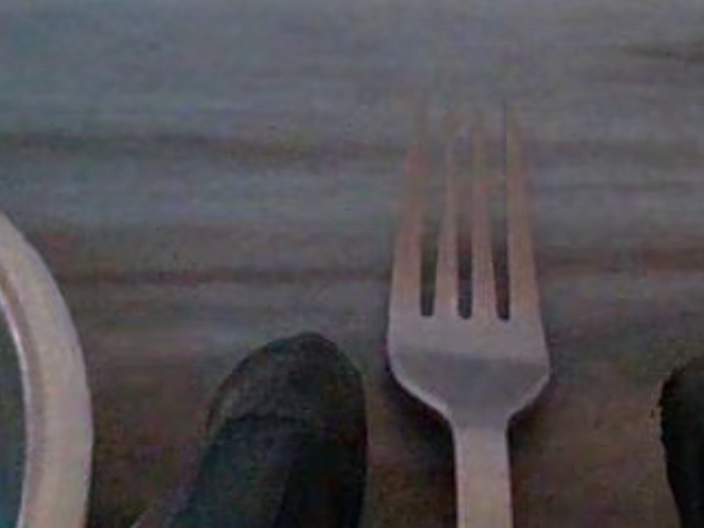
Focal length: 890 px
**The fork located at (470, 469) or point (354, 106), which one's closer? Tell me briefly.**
Should be the fork located at (470, 469).

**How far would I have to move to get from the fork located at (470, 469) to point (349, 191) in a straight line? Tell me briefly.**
~0.074 m

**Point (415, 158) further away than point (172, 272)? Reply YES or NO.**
YES

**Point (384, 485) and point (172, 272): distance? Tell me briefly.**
~0.057 m

